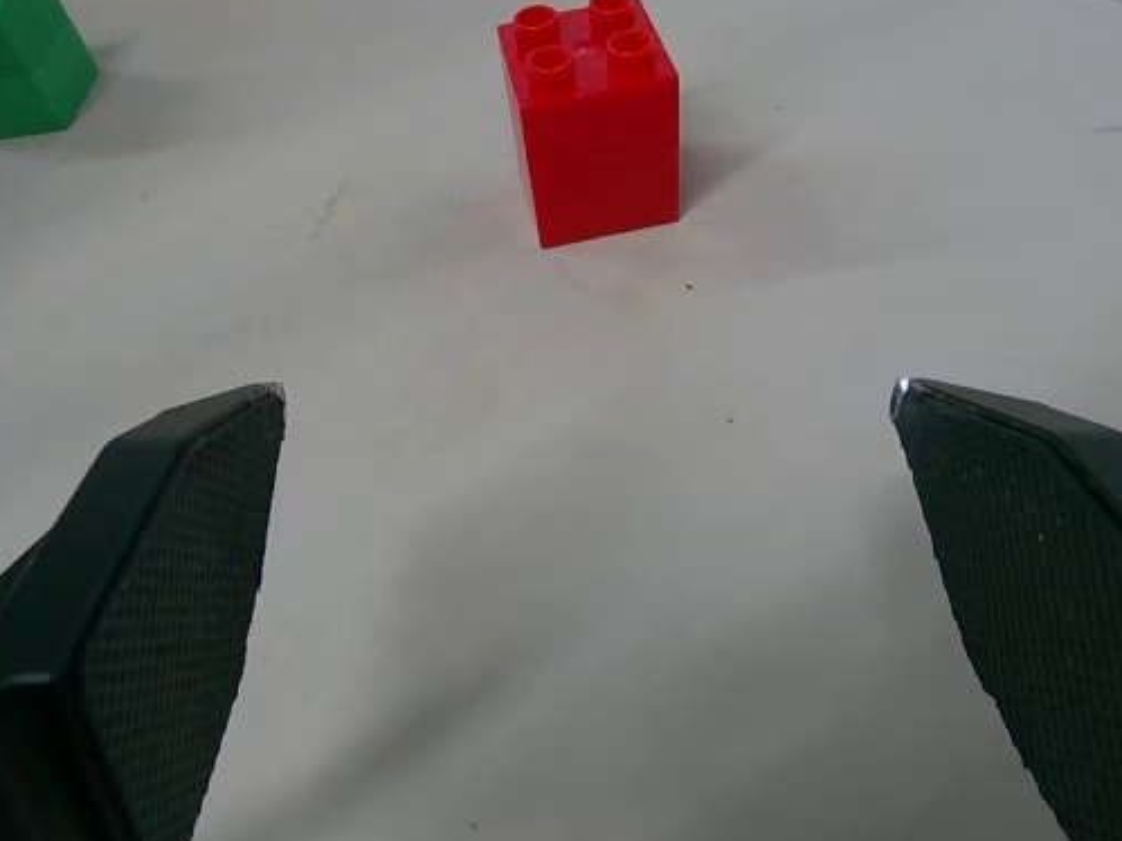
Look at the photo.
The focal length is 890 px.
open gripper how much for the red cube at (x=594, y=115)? 3.0 centimeters.
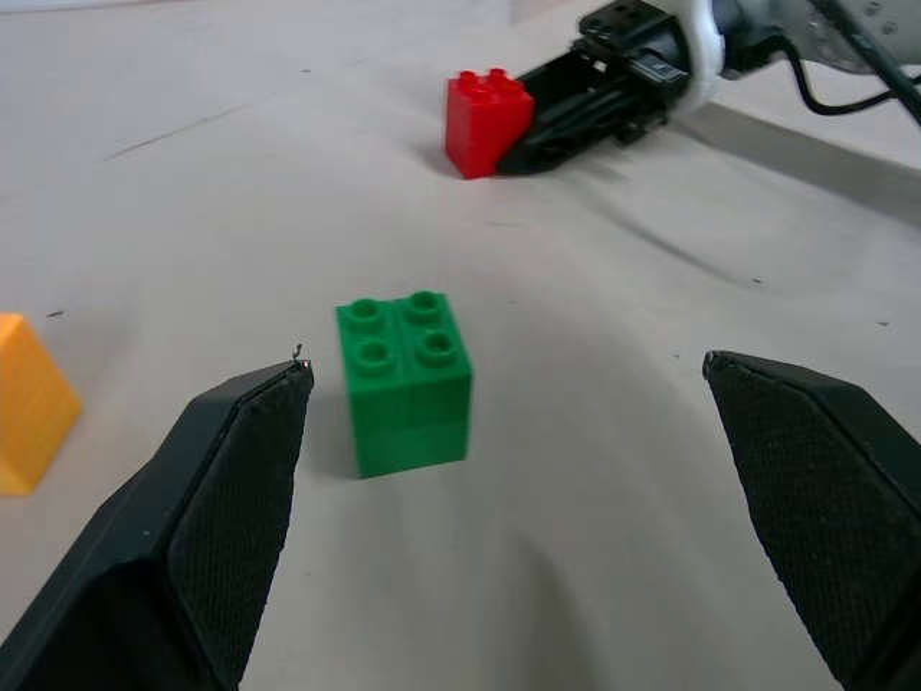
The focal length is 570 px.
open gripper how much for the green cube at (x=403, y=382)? 3.0 centimeters.
